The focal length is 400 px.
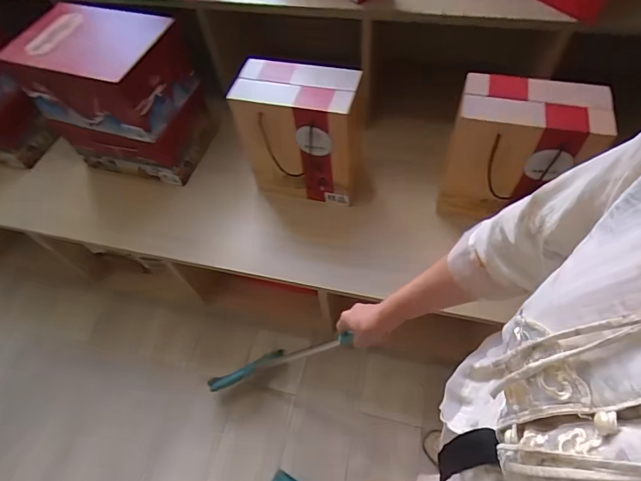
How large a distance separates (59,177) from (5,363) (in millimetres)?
1343

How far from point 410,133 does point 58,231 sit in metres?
1.257

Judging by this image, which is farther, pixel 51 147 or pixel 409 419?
pixel 51 147

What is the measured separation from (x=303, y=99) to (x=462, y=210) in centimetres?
53.6

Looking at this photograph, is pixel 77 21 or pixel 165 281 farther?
pixel 165 281

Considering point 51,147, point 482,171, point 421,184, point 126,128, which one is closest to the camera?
point 482,171

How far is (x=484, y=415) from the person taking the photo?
1.394 feet

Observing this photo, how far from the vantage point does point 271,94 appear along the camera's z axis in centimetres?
104.3

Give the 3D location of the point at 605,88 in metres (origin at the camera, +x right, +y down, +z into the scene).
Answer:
(0.633, -0.336, 0.881)

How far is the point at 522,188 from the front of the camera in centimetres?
102.9

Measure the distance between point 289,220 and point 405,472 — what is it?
2.787 ft

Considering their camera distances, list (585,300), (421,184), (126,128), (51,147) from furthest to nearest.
(51,147)
(421,184)
(126,128)
(585,300)

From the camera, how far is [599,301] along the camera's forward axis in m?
0.236

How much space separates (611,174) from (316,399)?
1127 millimetres

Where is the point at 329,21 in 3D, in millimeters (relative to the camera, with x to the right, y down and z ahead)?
(26, -641, 1164)

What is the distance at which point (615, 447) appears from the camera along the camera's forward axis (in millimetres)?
210

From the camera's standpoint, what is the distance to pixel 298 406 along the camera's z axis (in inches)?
50.17

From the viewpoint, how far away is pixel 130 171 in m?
1.370

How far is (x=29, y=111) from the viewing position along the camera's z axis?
4.572 ft

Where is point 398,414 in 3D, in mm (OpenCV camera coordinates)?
(246, 551, 1258)

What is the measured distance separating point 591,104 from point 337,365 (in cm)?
96.2

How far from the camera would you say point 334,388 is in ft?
4.127

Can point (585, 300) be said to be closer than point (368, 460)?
Yes
